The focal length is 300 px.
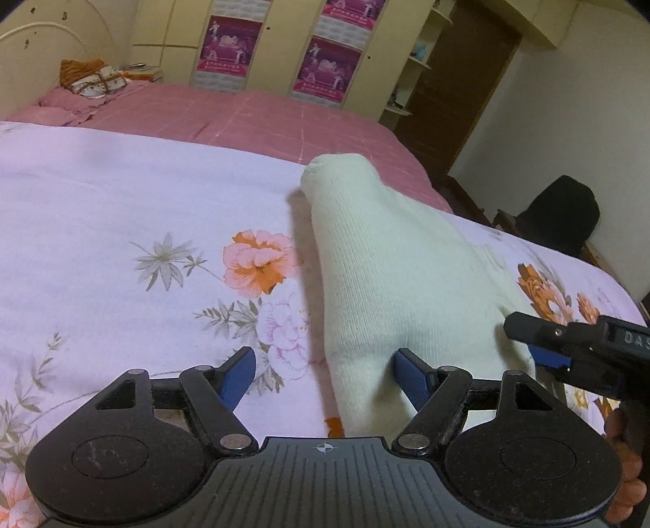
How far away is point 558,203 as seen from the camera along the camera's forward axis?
167.7 cm

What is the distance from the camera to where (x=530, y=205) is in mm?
1913

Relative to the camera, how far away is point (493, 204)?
8.327 ft

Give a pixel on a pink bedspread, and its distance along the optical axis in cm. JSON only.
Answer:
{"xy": [252, 118], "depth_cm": 113.4}

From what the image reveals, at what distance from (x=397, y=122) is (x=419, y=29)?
1053 mm

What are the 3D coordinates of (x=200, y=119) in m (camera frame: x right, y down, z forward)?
(-0.529, -0.691, 1.089)

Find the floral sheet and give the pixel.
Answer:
(122, 228)

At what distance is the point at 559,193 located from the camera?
5.515ft

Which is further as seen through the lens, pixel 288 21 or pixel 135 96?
pixel 288 21

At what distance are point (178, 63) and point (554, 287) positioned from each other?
2430mm

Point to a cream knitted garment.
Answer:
(389,276)

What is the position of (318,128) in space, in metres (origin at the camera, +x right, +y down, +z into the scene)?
(-0.031, -0.705, 1.288)

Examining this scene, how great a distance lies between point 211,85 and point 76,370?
230.6 centimetres

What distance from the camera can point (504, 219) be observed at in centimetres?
193.3

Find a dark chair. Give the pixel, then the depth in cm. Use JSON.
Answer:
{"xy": [560, 215], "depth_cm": 165.8}

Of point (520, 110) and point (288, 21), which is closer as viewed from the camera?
point (288, 21)

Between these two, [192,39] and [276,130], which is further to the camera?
[192,39]

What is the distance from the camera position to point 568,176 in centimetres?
162.6

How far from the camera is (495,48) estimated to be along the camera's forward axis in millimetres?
1944

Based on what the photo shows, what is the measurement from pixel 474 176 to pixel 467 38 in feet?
4.856

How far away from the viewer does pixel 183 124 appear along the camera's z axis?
1.017 m
